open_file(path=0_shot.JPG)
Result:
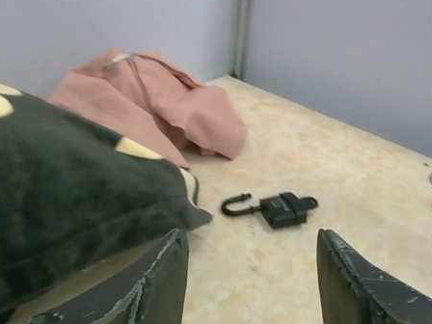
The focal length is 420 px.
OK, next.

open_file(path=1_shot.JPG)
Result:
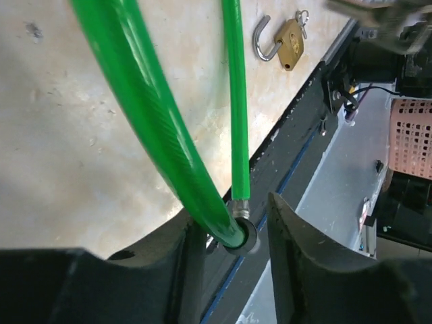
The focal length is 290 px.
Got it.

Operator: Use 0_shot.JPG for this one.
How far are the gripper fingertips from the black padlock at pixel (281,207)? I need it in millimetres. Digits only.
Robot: 414
